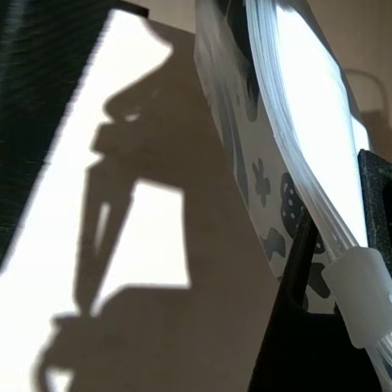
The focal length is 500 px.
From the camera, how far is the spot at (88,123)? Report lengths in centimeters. Approximately 29.4 centimeters.
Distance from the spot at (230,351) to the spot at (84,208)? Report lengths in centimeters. approx 10.9 centimeters
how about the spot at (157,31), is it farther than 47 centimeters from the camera no
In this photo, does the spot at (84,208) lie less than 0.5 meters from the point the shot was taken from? yes
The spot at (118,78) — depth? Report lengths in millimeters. Around 302 millimeters.
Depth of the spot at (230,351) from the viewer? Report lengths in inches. Maybe 10.6 inches.
